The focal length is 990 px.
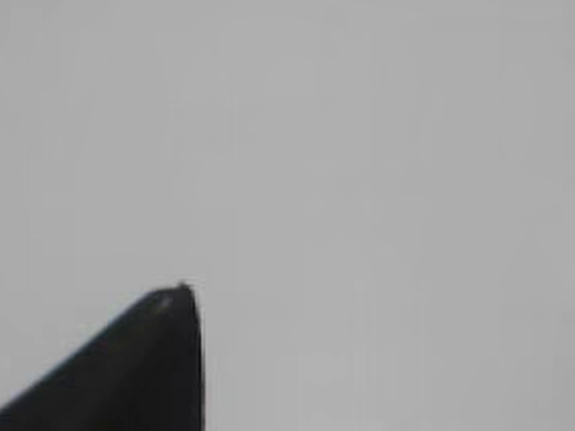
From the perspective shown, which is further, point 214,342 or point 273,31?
point 273,31

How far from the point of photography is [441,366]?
1.274ft

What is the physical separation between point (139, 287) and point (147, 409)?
32.4 centimetres

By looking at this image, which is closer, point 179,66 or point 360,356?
point 360,356

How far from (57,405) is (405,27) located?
42.5cm

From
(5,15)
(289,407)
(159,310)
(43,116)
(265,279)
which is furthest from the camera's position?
(5,15)

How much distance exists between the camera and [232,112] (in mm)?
477

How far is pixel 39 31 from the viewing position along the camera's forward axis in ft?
1.72

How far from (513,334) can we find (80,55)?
25.8cm

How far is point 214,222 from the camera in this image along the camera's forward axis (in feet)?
1.45

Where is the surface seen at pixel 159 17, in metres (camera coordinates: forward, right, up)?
(0.522, -0.066, 0.102)

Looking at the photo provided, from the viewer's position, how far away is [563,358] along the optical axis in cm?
38.3

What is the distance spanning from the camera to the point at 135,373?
0.10 m

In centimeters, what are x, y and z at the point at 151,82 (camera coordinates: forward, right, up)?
(49.5, -6.5, 6.5)

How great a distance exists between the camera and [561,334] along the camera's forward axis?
0.39 meters

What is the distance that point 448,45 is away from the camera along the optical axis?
488mm

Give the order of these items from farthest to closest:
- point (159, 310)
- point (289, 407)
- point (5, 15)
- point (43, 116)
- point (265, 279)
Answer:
point (5, 15), point (43, 116), point (265, 279), point (289, 407), point (159, 310)

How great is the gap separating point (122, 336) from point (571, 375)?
0.30 meters

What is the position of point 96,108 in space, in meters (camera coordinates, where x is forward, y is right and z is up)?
(0.488, -0.089, 0.051)

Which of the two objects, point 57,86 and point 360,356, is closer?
point 360,356

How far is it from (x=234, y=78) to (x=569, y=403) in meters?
0.22

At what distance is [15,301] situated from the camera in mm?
430

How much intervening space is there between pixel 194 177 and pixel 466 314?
138 mm
